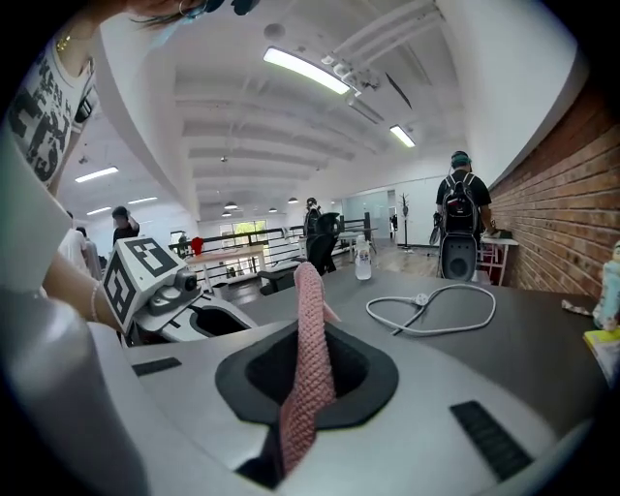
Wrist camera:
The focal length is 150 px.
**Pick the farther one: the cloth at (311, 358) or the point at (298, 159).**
Between the cloth at (311, 358) and the point at (298, 159), the greater distance from the camera belongs to the point at (298, 159).

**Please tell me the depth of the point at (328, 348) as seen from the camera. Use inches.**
Seen from the camera, the point at (328, 348) lies at a depth of 3.1 in.

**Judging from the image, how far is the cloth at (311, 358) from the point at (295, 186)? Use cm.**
Straight-line distance, the cloth at (311, 358) to the point at (295, 186): 603.7 cm.

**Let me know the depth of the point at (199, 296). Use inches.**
The point at (199, 296) lies at roughly 6.2 in from the camera.

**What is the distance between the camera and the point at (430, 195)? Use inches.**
The point at (430, 195) has a depth from the camera of 140.9 in.

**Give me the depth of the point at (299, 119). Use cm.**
The point at (299, 119) sits 261.3 cm from the camera.

